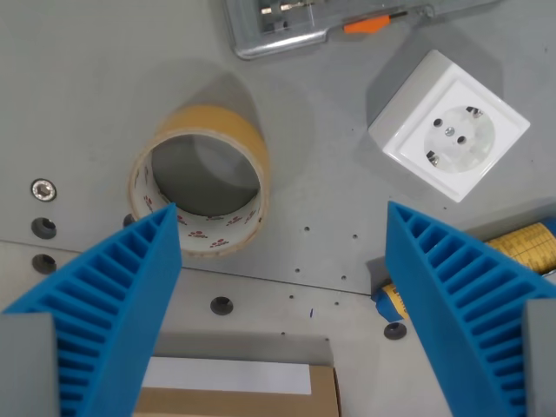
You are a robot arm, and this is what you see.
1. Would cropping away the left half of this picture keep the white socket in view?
Yes
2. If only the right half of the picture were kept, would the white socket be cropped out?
No
